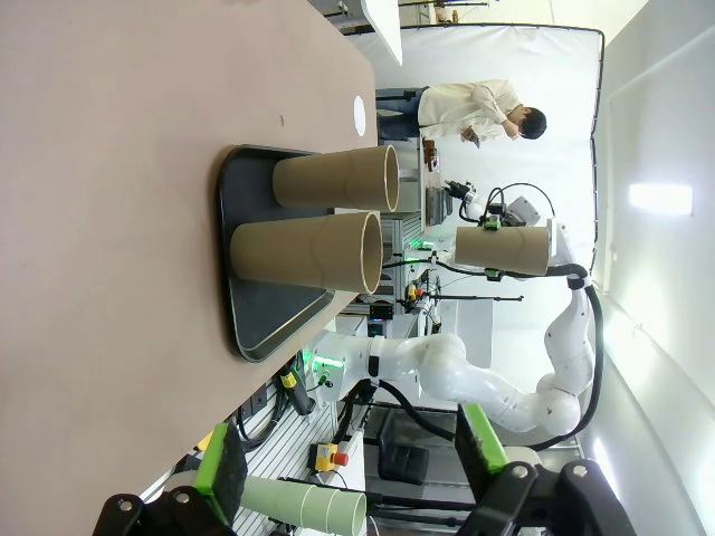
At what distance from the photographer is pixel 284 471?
0.93 meters

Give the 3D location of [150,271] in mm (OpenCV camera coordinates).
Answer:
(-175, -4, 326)

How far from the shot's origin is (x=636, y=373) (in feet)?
8.55

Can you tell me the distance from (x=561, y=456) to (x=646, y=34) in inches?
143.06

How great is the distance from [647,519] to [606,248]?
2438 millimetres

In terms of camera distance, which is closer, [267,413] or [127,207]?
[127,207]

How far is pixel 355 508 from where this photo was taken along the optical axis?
603 mm

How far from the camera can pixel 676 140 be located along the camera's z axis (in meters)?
2.09

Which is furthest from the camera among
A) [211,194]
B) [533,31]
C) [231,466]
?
[533,31]

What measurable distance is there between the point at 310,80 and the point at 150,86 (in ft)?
1.36

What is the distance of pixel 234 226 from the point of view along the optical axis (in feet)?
1.48

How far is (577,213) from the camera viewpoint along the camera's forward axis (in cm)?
305.2

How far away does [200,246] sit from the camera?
39.7 centimetres

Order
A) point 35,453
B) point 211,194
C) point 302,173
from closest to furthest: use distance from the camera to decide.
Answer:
point 35,453, point 211,194, point 302,173

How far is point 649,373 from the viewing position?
2404 mm

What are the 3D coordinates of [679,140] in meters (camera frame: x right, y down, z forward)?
(2.296, -0.954, 2.043)

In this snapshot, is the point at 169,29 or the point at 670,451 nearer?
the point at 169,29

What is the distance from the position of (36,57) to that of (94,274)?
0.546 ft

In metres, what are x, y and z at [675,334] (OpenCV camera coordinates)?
(2.222, 0.395, 2.127)

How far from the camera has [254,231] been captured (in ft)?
1.43

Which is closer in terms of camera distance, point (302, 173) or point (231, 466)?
point (231, 466)

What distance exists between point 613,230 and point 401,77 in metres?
2.34

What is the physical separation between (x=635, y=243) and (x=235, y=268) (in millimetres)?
3431
